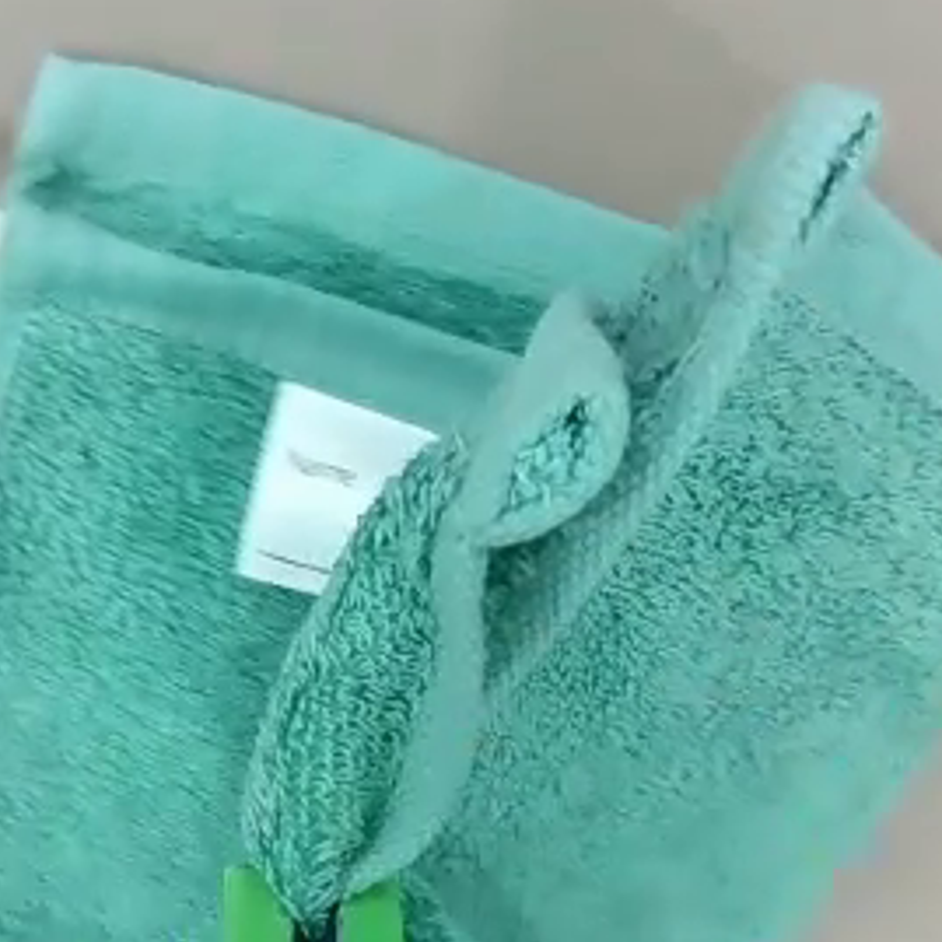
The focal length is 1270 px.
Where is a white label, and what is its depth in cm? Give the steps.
Pixel: (323, 481)
Opposite edges: (293, 589), (356, 407)
Apparent size = √((356 - 293)² + (589 - 407)²) = 193 px
Actual size ≈ 3.2 cm
Distance from the camera = focal length × actual size / apparent size = 1270 × 3.2 / 193 = 21.1 cm
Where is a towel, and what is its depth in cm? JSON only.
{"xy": [681, 642], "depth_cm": 20.6}
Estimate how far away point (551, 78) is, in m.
0.194
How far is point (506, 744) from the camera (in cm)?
20.6
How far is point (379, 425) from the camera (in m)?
0.205
